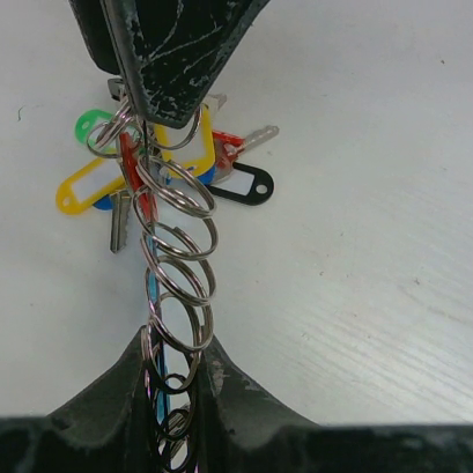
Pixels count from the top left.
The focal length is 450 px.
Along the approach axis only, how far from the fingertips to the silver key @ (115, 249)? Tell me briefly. The along-axis distance from the fingertips to the silver key @ (115, 249) works out to 3.3 inches.
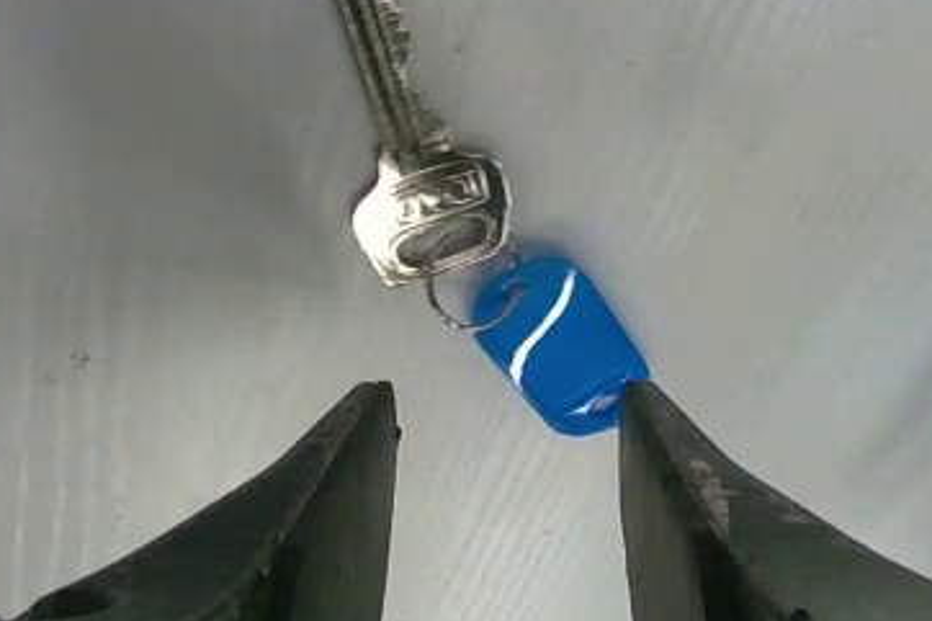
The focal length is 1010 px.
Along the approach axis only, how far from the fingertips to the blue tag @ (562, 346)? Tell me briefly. The along-axis distance from the fingertips to the blue tag @ (562, 346) works out to 0.9 inches.
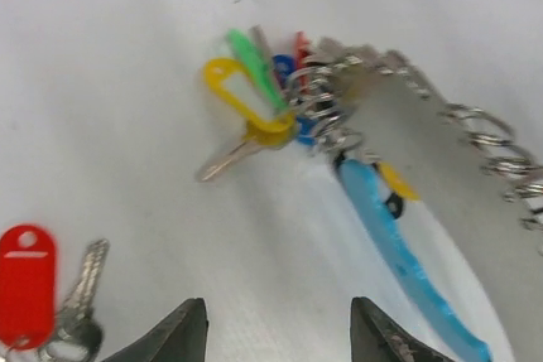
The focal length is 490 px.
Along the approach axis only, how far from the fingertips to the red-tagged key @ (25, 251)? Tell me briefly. The along-axis distance from the fingertips to the red-tagged key @ (25, 251) works out to 1.6 inches.
